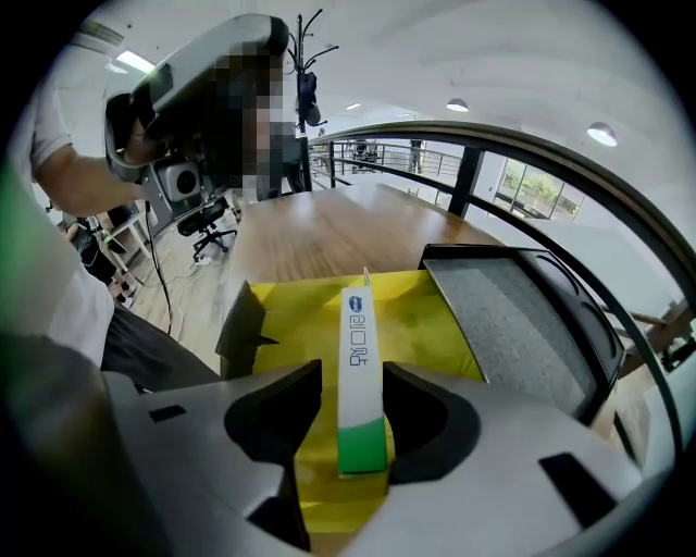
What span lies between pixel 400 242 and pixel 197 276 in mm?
2011

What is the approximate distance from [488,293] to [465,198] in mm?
545

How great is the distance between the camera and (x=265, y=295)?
0.176 metres

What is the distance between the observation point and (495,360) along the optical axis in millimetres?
87

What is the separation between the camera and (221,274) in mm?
1384

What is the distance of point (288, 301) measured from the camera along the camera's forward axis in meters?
0.184

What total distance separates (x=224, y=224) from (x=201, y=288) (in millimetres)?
1471

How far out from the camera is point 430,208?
0.469 meters

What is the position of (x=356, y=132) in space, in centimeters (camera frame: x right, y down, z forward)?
(3.6, -99.3, 84.5)

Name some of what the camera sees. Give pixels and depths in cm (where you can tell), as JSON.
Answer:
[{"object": "open yellow box", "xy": [430, 325], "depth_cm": 17.5}, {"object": "dark curved railing", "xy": [609, 184]}]

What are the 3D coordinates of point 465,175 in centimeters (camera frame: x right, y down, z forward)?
(40.1, -37.8, 44.0)

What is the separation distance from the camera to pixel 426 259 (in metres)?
0.168

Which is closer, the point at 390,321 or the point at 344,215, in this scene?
the point at 390,321

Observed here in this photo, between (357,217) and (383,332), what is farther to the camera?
(357,217)

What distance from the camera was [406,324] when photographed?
178 millimetres

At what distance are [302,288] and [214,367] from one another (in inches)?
45.40

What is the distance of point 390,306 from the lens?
0.646ft

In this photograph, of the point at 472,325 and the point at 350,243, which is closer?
the point at 472,325
